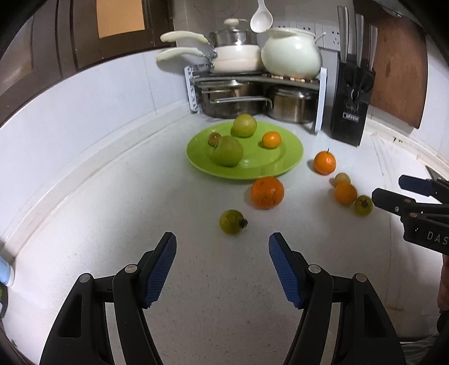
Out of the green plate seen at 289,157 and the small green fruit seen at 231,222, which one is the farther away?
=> green plate
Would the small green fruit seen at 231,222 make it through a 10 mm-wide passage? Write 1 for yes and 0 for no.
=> 0
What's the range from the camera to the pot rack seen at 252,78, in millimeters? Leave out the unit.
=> 354
